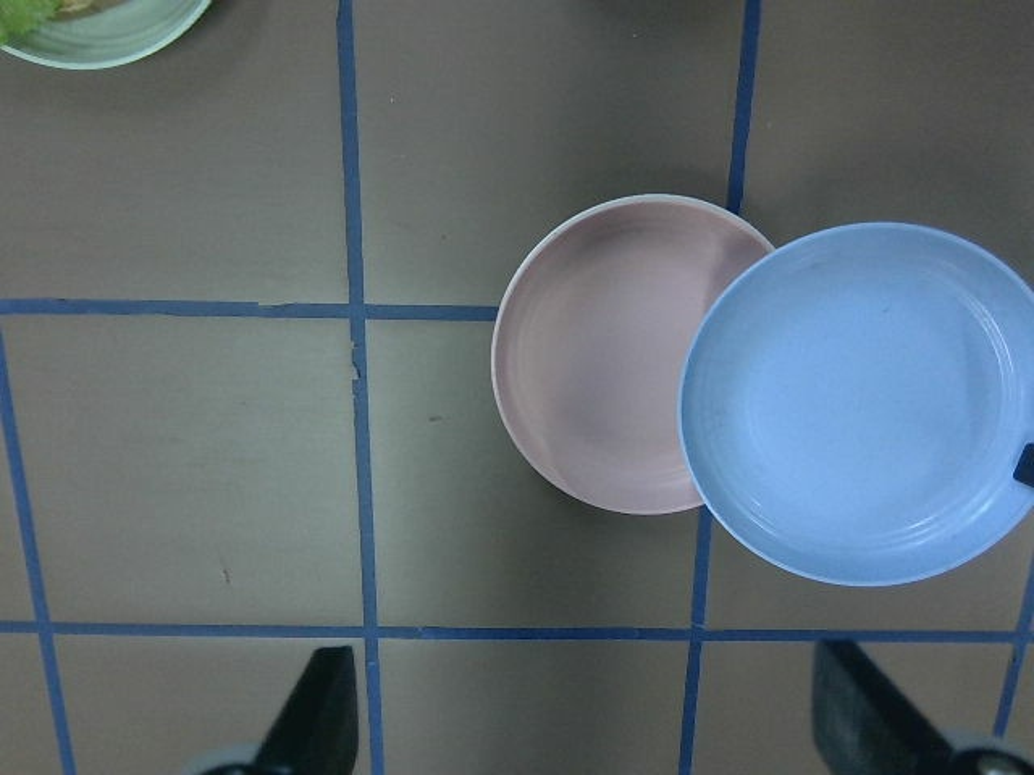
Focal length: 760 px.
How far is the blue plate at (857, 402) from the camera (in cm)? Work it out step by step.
True size ≈ 20.8 cm
Edge pixels: (856, 225), (856, 585)
Apparent size = 585 - 225 = 360 px
Distance from the camera = focal length × true size / apparent size = 760 × 20.8 / 360 = 43.9 cm
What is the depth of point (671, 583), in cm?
57.4
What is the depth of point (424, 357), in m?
0.520
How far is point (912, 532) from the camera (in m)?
0.455
